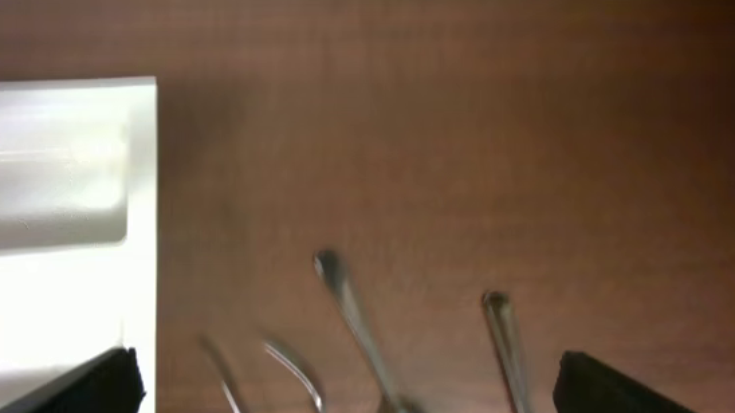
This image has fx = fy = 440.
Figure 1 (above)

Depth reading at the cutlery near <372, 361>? approx. 31.0 cm
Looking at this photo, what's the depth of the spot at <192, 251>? approx. 31.5 cm
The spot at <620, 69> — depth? approx. 43.4 cm
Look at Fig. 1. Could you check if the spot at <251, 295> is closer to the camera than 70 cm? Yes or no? yes
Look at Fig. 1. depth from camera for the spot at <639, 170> approx. 40.0 cm
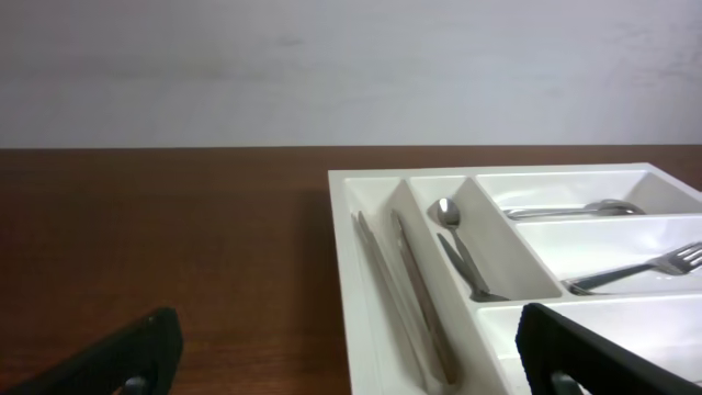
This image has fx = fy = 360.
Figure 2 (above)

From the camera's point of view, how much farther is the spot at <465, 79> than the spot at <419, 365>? approx. 31.6 cm
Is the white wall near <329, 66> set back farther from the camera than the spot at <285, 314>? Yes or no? yes
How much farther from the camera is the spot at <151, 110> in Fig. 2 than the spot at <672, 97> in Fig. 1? 13.9 cm
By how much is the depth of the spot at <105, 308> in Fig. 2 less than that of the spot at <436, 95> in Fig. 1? 8.1 cm
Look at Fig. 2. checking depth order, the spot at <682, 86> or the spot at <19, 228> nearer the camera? the spot at <19, 228>
